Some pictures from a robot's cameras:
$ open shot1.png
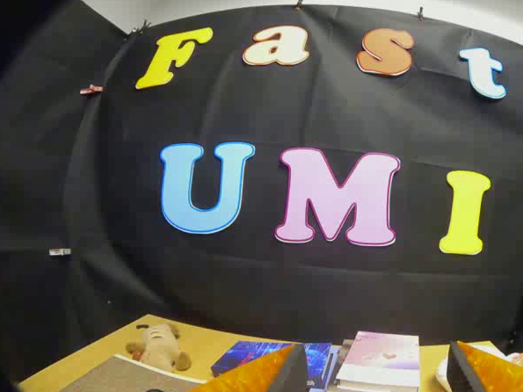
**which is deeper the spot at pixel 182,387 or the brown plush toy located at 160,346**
the brown plush toy located at 160,346

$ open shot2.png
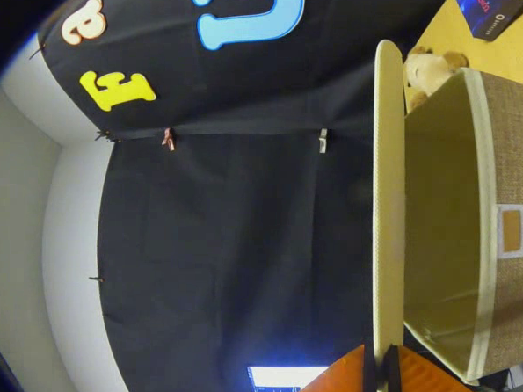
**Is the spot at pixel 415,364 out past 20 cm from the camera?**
nope

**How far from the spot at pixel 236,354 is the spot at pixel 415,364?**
roughly 126.5 cm

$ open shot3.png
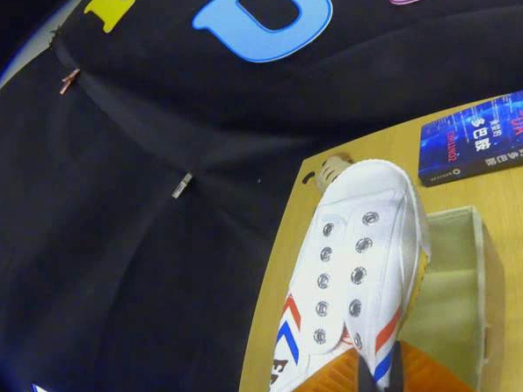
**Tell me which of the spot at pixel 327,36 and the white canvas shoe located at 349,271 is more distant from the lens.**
the spot at pixel 327,36

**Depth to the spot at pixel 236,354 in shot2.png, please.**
roughly 112.0 cm

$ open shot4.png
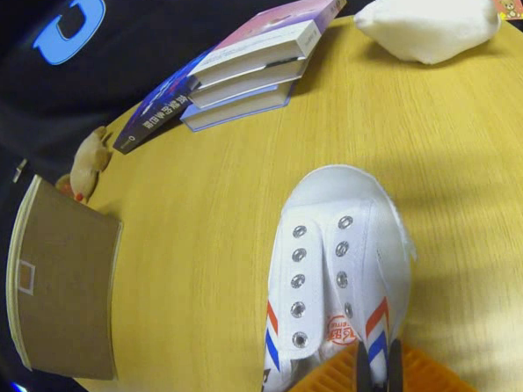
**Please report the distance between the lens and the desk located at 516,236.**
roughly 13.3 cm

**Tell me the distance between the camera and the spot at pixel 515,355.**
roughly 9.5 cm

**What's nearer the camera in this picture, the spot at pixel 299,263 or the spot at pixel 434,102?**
the spot at pixel 299,263

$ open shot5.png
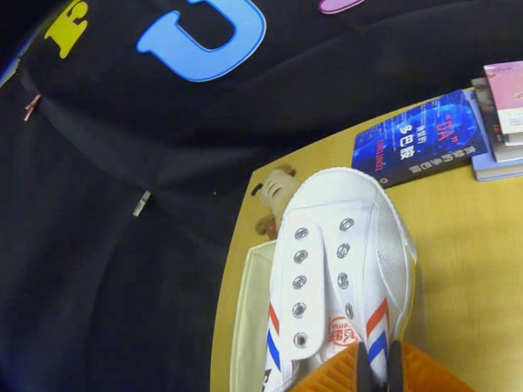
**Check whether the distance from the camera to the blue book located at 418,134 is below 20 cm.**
nope

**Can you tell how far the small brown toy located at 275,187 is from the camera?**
roughly 66.3 cm

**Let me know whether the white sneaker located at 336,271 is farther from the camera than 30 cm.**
nope

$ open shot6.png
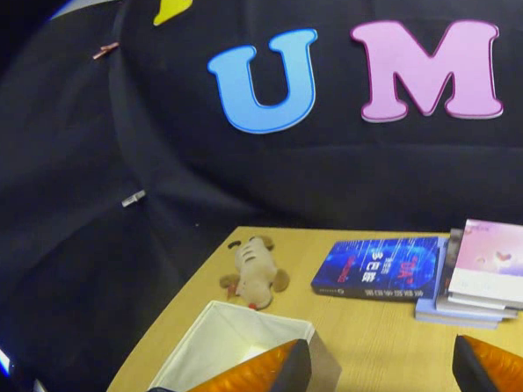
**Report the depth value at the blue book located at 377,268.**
roughly 54.1 cm

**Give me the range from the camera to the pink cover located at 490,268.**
roughly 37.3 cm

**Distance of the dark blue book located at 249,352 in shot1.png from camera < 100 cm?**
yep

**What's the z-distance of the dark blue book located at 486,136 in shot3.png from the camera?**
roughly 37.0 cm

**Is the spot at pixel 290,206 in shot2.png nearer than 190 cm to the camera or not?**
yep

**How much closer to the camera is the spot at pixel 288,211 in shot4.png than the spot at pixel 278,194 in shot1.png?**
68.6 cm

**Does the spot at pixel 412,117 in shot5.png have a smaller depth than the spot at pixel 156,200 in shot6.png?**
yep

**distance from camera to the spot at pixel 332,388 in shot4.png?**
roughly 8.6 cm

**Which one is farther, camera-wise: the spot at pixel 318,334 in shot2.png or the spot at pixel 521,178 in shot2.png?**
the spot at pixel 318,334 in shot2.png

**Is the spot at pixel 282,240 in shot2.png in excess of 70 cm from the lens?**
yep

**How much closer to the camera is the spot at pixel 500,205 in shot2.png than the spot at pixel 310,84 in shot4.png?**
23.3 cm

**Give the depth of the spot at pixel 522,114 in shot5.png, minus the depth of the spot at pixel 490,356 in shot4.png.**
17.2 cm

